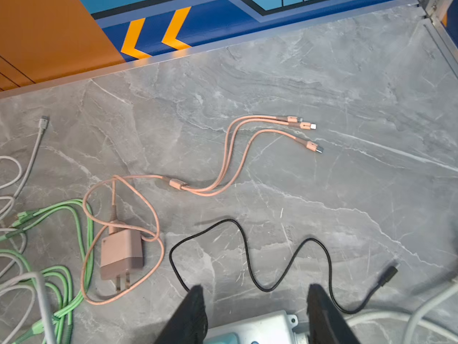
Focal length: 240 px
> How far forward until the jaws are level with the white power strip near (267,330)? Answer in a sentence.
In the pointing direction, the distance still to close between the jaws and the white power strip near (267,330) is 8 centimetres.
